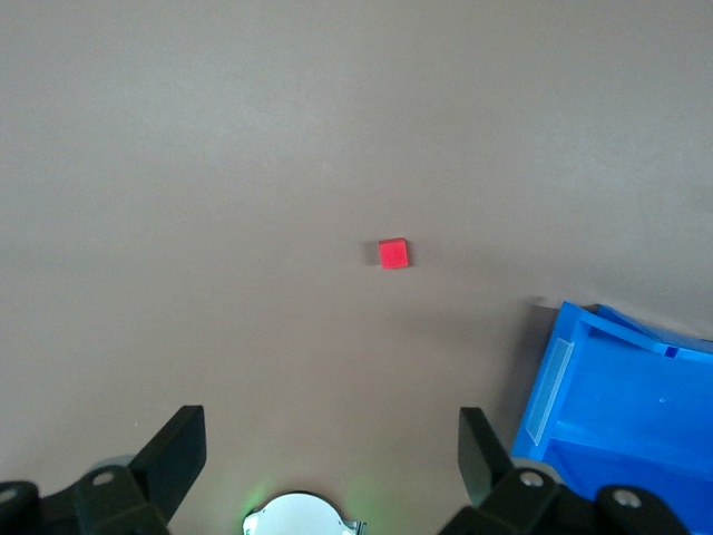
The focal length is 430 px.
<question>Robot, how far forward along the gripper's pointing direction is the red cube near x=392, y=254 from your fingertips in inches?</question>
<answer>Around 17.2 inches</answer>
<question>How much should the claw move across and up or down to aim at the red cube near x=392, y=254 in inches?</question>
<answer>Right 2.1 inches, up 1.9 inches</answer>
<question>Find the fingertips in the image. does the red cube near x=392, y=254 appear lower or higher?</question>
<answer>Higher</answer>
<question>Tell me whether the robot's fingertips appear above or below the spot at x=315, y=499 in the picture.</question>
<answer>Above</answer>
